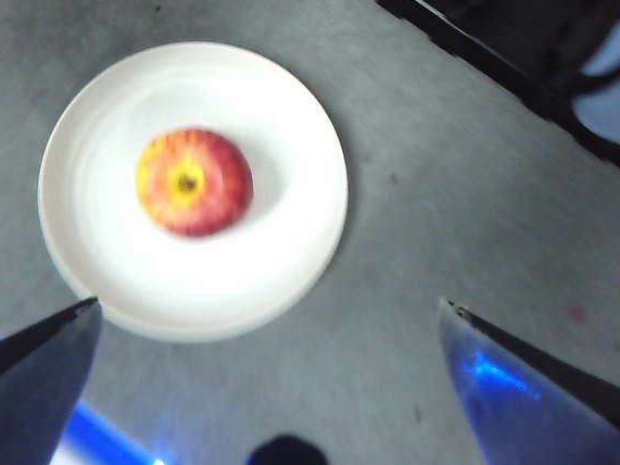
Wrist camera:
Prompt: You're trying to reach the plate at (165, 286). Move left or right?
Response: Left

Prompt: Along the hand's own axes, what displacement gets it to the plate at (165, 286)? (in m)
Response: 0.077 metres left, then 0.089 metres down, then 0.173 metres forward

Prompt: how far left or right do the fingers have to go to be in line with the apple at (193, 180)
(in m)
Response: 0.050 metres left

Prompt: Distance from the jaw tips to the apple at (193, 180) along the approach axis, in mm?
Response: Approx. 155 millimetres

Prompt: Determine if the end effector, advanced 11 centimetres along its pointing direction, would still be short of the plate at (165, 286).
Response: Yep

